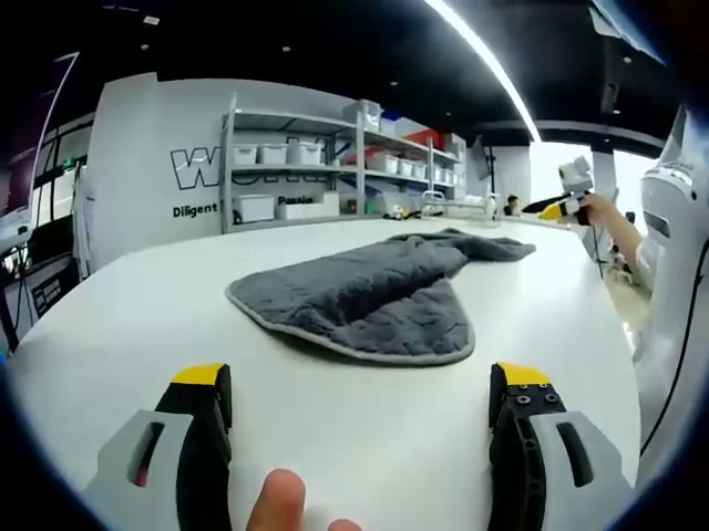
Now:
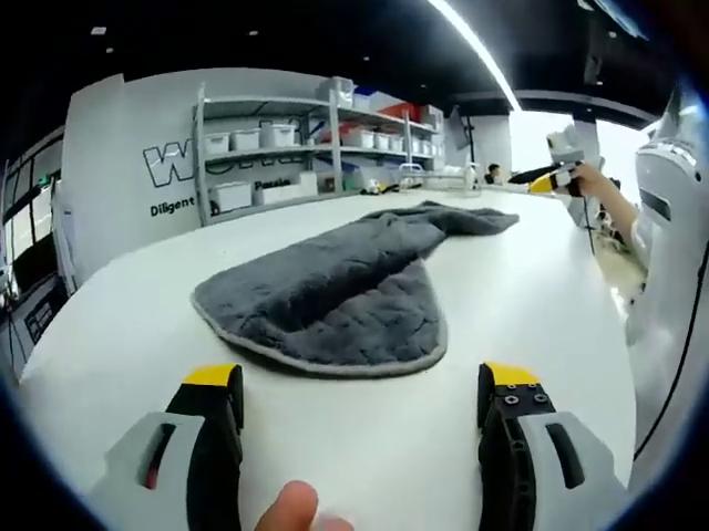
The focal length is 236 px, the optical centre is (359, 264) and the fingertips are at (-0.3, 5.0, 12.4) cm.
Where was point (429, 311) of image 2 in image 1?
[458, 316]
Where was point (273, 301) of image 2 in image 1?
[321, 297]
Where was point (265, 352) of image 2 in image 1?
[314, 339]
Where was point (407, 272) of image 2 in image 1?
[435, 287]
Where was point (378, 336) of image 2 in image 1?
[417, 333]
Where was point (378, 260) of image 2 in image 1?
[412, 273]
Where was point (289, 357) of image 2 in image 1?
[338, 345]
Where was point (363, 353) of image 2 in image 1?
[405, 345]
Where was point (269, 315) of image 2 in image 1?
[319, 308]
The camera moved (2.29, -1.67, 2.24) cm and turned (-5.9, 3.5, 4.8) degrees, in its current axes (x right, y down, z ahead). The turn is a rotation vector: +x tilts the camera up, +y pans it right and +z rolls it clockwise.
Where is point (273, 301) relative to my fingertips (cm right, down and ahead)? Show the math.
In image 1: (321, 297)
Lens distortion: too large to triangulate
Estimated depth ~ 15.8 cm
Right of the camera ~ -6.1 cm
Down from the camera ~ 2.6 cm
Offset = (right, down, depth) - fingertips = (-6.1, 2.6, 15.8) - (-0.3, 5.0, 12.4) = (-5.8, -2.4, 3.4) cm
If I closed now, would that point be between the fingertips? no
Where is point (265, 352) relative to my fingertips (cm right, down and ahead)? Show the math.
In image 1: (314, 339)
Lens distortion: too large to triangulate
Estimated depth ~ 13.0 cm
Right of the camera ~ -5.8 cm
Down from the camera ~ 5.4 cm
Offset = (right, down, depth) - fingertips = (-5.8, 5.4, 13.0) - (-0.3, 5.0, 12.4) = (-5.5, 0.4, 0.6) cm
If I closed now, would that point be between the fingertips? no
